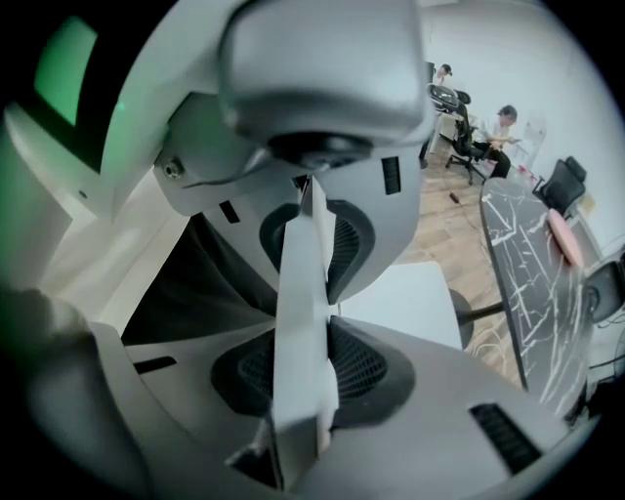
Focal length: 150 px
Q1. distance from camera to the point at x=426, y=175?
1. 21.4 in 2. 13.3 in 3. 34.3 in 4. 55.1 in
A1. 4.

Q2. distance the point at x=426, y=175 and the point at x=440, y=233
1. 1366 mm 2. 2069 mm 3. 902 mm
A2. 3.

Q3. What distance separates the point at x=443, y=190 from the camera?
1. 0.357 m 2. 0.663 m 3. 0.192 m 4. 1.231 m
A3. 4.

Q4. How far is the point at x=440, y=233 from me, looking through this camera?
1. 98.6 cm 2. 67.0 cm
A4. 1.

